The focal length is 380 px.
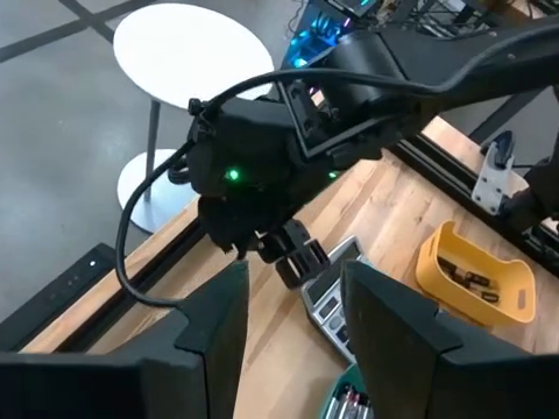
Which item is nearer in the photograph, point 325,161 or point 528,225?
point 325,161

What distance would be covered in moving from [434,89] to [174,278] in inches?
13.02

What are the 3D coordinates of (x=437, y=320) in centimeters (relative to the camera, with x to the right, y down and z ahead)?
(2.9, 2.1, 7.1)

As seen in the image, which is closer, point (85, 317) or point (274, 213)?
point (274, 213)

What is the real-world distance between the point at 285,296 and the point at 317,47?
63.41 inches

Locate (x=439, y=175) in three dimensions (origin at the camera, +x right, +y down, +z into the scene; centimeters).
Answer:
(27.9, -6.0, 66.7)

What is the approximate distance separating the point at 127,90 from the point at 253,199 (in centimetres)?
159.8

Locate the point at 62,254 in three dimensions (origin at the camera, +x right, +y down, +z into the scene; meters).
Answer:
(-0.721, 0.149, 1.217)

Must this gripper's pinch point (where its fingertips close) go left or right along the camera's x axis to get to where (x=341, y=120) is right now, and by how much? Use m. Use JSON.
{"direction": "right", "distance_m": 0.035}

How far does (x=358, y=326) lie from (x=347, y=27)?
177.9cm

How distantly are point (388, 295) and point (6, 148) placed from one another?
5.402 feet

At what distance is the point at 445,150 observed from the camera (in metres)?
0.706

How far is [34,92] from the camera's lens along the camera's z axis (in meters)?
1.512

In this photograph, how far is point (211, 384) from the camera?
60mm

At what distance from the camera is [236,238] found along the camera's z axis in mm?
332

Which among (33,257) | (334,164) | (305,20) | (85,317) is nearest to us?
(334,164)

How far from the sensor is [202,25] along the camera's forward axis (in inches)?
39.90

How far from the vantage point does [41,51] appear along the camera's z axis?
1.634 meters

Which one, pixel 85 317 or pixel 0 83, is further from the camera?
pixel 0 83

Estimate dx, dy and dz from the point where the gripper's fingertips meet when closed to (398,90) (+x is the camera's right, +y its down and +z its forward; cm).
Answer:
(6.8, -9.5, 12.9)

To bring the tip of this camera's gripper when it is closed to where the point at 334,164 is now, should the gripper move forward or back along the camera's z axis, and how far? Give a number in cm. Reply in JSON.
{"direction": "forward", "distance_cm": 16.8}

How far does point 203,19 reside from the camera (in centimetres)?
103.0

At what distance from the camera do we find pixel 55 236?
1.239m

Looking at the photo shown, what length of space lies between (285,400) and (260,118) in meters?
0.309

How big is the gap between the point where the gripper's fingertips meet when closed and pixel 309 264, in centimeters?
27.0

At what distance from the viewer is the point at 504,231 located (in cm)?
65.3

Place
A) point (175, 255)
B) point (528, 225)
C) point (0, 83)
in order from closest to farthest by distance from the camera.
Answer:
point (175, 255)
point (528, 225)
point (0, 83)
